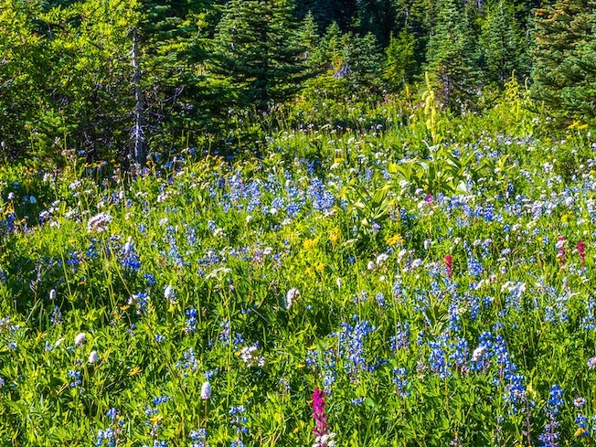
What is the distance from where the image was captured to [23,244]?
718 cm

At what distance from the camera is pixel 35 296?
591 cm

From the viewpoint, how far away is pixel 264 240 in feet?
24.4

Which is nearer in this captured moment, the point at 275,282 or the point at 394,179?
the point at 275,282

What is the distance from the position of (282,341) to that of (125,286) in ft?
5.42

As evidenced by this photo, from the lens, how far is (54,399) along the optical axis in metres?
4.63

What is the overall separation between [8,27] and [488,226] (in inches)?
328

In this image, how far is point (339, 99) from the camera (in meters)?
20.3

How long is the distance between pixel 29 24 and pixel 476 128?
27.7 feet

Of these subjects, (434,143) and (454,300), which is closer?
(454,300)

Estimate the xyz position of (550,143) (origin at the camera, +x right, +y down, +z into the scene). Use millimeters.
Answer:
(4380, -1387, 12245)

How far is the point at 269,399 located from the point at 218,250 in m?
2.84

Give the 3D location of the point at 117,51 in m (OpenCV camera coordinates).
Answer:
(-2.74, -2.77, 12.37)

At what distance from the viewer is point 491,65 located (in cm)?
2690

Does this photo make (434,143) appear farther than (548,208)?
Yes

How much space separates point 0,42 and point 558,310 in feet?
31.6

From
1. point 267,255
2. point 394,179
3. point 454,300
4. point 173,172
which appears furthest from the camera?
point 173,172

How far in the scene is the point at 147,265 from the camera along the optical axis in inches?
264

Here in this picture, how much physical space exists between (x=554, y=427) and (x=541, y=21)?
17010 mm

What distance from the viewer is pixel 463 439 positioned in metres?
3.98

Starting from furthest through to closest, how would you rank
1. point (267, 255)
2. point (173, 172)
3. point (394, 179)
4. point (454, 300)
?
point (173, 172)
point (394, 179)
point (267, 255)
point (454, 300)

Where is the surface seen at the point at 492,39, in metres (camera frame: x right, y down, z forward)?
(8.36, -7.87, 30.46)

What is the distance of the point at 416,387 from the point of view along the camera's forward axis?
428 cm
